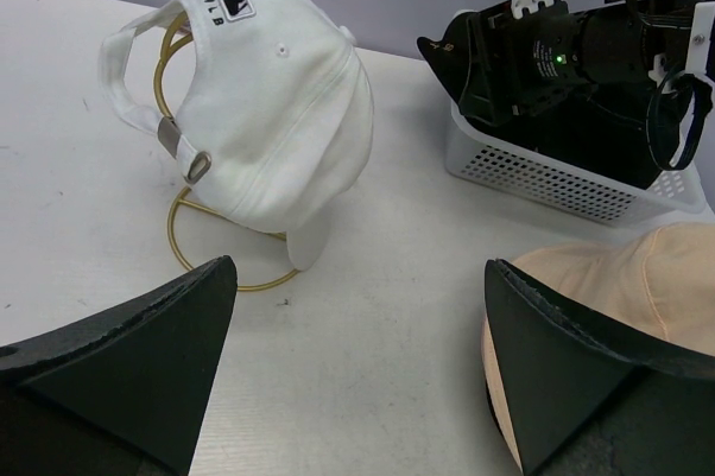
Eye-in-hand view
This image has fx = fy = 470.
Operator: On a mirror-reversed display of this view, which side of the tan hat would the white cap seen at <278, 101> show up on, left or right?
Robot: right
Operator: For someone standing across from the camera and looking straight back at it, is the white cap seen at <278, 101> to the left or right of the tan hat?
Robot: right
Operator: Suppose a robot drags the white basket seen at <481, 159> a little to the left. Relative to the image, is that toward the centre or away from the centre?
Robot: toward the centre
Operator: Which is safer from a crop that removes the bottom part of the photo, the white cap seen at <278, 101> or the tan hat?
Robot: the white cap
